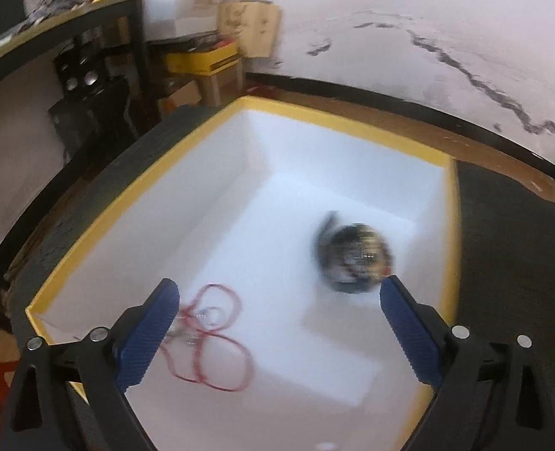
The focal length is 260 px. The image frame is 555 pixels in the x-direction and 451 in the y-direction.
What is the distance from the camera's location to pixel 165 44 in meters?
0.825

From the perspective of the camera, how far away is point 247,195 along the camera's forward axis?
31.8 cm

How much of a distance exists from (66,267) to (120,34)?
1.227 metres

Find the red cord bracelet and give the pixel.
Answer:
[219,350]

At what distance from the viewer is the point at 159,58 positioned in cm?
100.3

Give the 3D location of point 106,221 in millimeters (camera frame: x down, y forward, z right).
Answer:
(-1, 165, -129)

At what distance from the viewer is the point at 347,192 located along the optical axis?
1.015ft

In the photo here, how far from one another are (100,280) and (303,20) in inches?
60.54

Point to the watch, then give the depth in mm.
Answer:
(354, 256), 243 mm

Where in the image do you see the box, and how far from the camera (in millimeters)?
(343, 119), 241 millimeters

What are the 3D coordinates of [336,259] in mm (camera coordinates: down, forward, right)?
(33, 245, 57)

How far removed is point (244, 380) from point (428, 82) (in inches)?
63.17

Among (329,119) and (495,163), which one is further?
(495,163)

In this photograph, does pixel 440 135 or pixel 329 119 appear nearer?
pixel 329 119

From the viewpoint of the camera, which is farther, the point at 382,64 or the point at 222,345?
the point at 382,64

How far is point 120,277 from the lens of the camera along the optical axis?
0.198m

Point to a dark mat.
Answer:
[521,255]

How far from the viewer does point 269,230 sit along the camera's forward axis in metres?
0.287

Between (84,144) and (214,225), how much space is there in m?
0.925

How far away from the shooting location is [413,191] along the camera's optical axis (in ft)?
0.851

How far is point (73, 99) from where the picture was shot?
2.147 feet
